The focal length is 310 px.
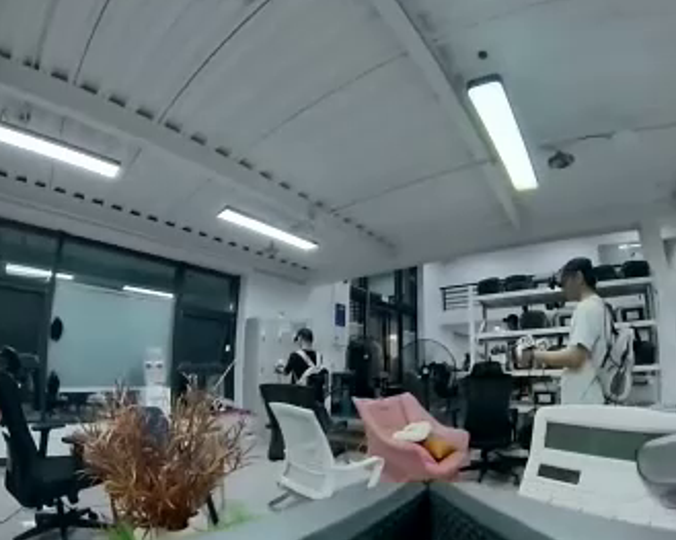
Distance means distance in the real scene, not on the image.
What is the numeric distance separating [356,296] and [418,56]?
3941 mm

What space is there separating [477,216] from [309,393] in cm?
272.5

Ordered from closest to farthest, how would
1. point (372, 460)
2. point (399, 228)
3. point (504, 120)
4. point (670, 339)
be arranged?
point (372, 460), point (504, 120), point (670, 339), point (399, 228)

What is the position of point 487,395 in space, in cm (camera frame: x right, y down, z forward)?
(139.1, 117.1, 251.4)

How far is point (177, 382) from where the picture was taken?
390.1 cm

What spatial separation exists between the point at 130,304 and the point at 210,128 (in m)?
2.622

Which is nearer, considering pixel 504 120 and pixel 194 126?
pixel 504 120

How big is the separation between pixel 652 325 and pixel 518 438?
179.1 cm

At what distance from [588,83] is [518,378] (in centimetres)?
287.9

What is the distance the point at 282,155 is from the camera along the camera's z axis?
2767mm

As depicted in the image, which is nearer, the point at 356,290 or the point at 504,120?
the point at 504,120

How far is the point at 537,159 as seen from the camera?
2.331 m

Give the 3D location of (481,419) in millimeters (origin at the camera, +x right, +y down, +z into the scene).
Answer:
(1318, 1402, 2455)

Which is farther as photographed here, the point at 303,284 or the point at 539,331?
the point at 303,284

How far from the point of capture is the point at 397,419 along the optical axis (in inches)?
85.66

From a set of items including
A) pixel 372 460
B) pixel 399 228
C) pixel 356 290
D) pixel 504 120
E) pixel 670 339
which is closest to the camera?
pixel 372 460

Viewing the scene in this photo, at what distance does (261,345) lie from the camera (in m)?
4.127

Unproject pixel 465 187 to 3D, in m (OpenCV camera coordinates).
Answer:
(1.217, -0.853, 2.903)

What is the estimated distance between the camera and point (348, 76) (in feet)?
6.407

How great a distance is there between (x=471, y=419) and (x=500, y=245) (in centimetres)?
212.3

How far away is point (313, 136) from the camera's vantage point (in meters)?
2.522

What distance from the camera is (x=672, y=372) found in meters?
1.738

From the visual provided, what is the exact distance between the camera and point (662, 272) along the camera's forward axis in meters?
2.100
